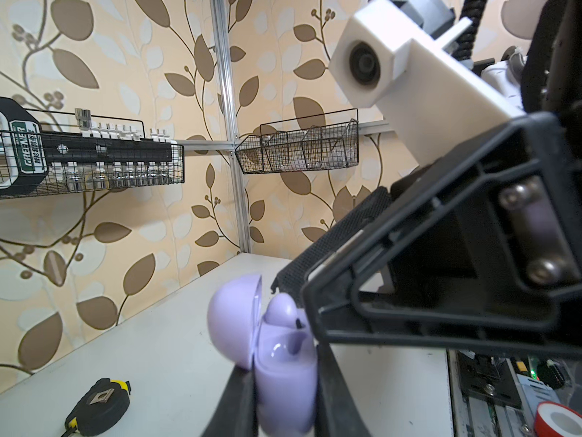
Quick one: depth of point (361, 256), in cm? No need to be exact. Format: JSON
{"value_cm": 7}
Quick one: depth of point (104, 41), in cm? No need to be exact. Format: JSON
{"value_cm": 59}
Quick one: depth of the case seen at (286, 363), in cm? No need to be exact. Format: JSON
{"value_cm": 7}
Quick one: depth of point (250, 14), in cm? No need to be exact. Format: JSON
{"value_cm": 84}
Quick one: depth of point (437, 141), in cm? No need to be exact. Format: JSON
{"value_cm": 12}
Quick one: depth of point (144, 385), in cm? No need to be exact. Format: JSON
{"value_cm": 43}
